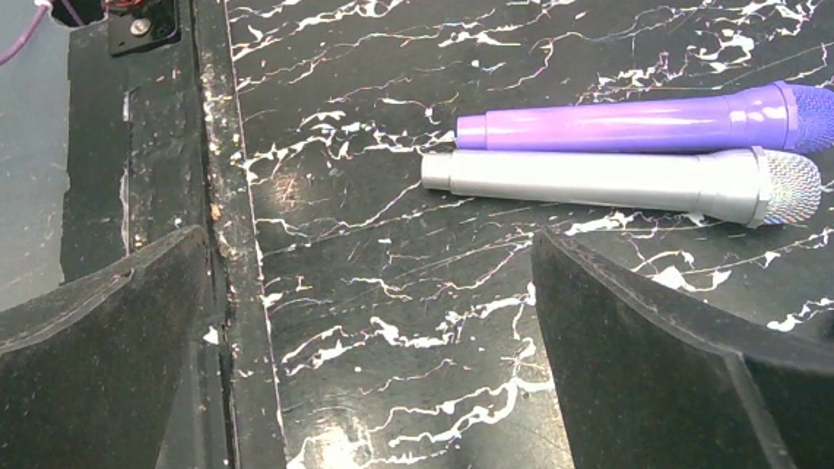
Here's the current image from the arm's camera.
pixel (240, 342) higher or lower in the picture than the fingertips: lower
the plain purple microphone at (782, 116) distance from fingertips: 12.7 inches
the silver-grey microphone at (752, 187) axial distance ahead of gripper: 4.8 inches
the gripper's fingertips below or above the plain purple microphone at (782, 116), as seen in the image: below
